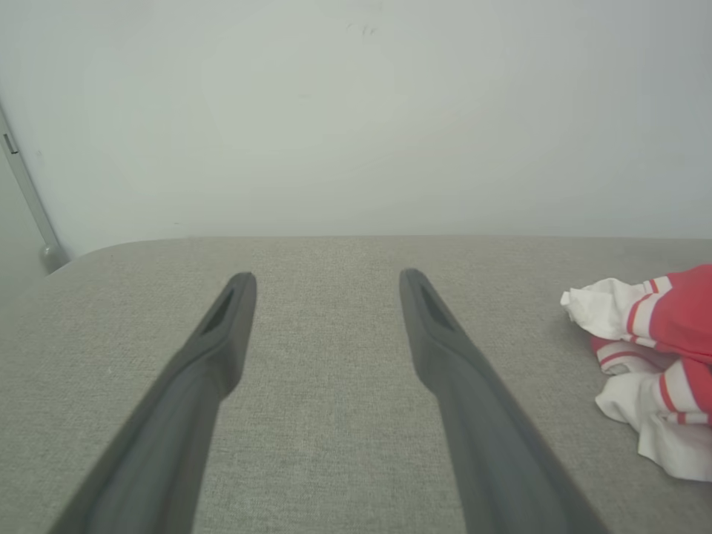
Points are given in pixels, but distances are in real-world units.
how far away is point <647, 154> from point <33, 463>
86.8 centimeters
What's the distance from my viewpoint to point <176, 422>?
6.3 centimeters
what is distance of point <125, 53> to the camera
56.0 centimeters
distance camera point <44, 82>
58.5 centimeters
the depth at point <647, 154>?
61.3 centimeters
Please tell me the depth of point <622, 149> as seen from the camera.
61.0 centimeters
